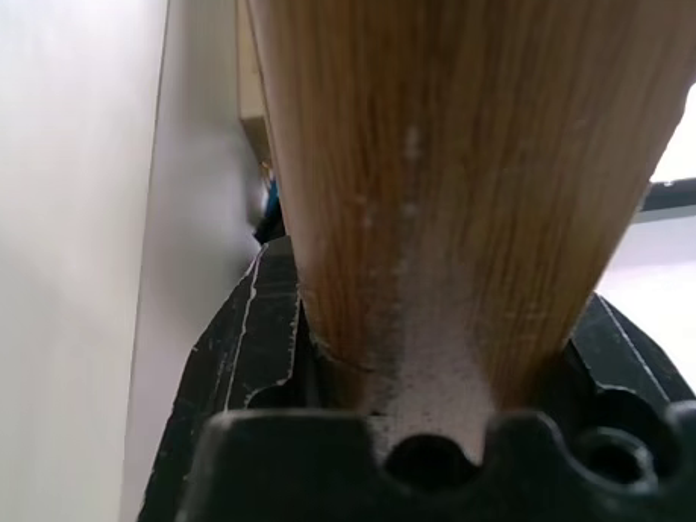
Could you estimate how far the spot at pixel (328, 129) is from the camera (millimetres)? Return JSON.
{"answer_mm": 62}
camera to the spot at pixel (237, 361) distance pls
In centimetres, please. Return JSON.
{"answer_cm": 6.8}
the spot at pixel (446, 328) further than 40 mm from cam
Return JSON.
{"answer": true}
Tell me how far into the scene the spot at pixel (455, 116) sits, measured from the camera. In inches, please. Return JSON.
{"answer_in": 2.3}
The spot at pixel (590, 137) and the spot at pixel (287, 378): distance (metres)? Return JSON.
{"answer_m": 0.040}
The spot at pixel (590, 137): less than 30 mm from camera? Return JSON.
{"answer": false}
